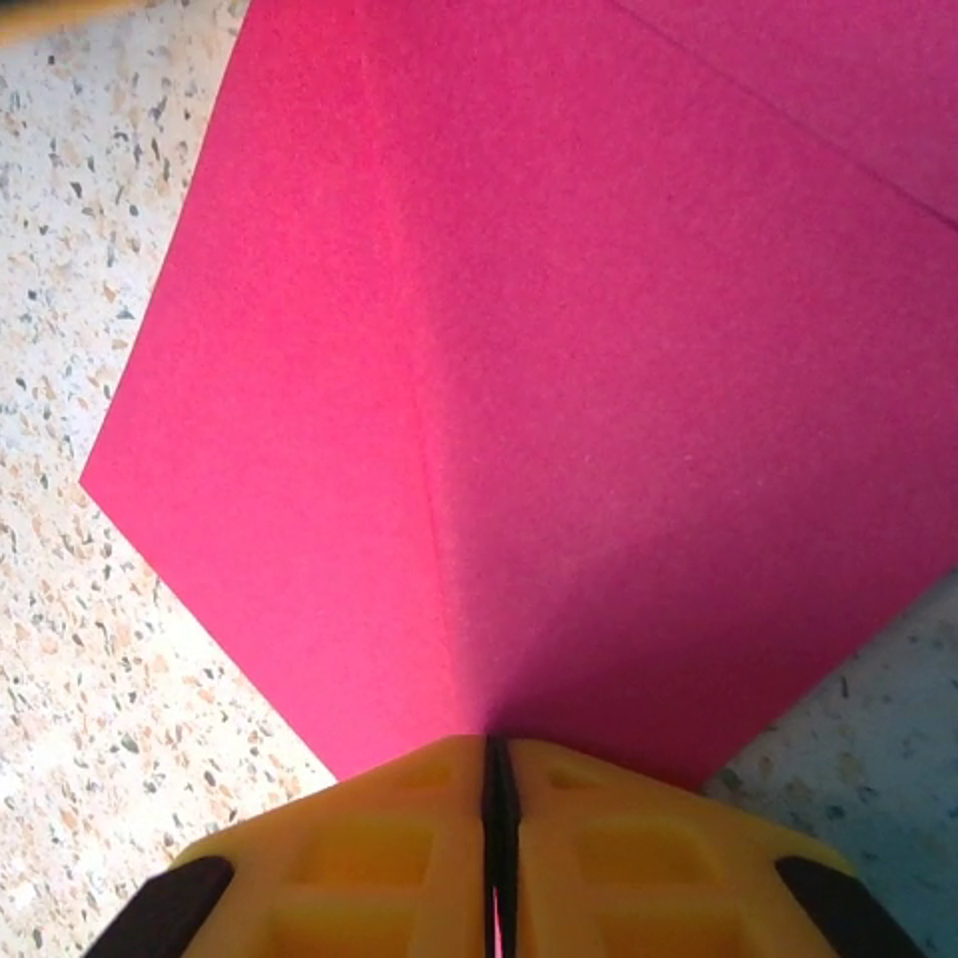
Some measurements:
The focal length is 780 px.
Estimate the left/right move needed to align the gripper with the pink paper at (555, 404). Answer in meters. Count left as positive.
-0.005
how far forward must the claw go to be level with the pink paper at (555, 404)
Answer in meters.
0.007
